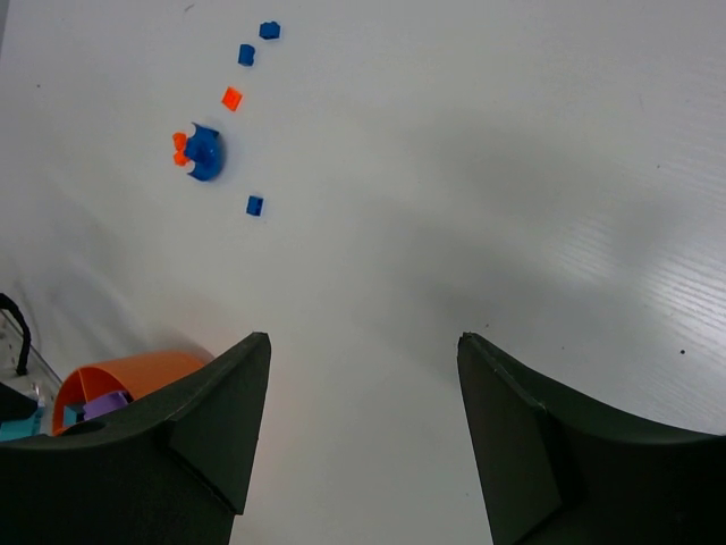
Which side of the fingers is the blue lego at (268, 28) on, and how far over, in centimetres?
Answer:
left: 7.9
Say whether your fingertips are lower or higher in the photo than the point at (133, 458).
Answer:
higher
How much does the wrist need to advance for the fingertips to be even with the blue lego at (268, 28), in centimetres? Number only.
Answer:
31.1
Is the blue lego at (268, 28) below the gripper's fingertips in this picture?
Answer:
no
